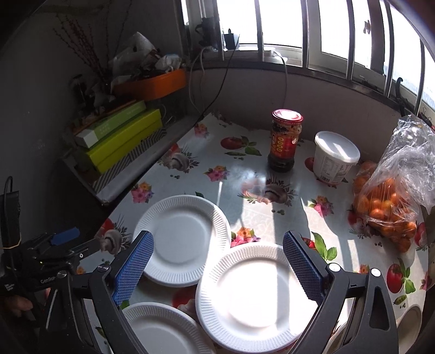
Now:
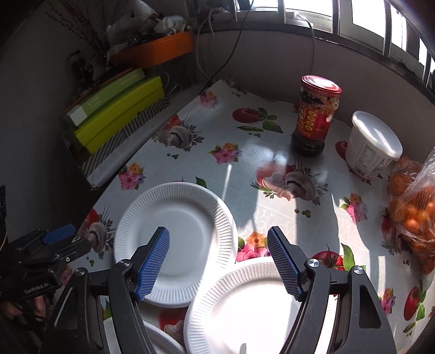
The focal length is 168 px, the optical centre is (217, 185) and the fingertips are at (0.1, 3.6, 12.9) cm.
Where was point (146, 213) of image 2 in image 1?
[158, 219]
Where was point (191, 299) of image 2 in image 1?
[199, 277]
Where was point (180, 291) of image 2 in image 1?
[189, 273]
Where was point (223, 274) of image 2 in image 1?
[222, 256]
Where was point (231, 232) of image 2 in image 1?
[225, 228]
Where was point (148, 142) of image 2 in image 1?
[154, 165]
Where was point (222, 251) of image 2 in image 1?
[220, 241]
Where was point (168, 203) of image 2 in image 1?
[175, 211]
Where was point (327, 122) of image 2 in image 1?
[293, 144]
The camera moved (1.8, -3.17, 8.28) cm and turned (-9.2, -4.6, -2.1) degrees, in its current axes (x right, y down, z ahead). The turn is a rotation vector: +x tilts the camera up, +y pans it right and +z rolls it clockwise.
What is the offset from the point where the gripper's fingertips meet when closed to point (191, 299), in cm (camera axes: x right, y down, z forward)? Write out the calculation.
Match in image 1: (199, 277)
Lens distortion: too large to triangulate
Estimated depth ≈ 15.8 cm
Right of the camera ≈ -3.0 cm
Down from the camera ≈ 13.1 cm
Offset = (right, down, depth) - fingertips = (-3.0, 13.1, 15.8) - (0.1, 3.6, 12.9) = (-3.1, 9.5, 2.9) cm
Is that point where the fingertips would close? no
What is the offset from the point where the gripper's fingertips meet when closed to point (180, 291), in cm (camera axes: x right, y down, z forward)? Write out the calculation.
Match in image 1: (189, 273)
Lens distortion: too large to triangulate
Estimated depth ≈ 16.9 cm
Right of the camera ≈ -4.4 cm
Down from the camera ≈ 12.7 cm
Offset = (right, down, depth) - fingertips = (-4.4, 12.7, 16.9) - (0.1, 3.6, 12.9) = (-4.5, 9.1, 4.0) cm
Is that point where the fingertips would close? no
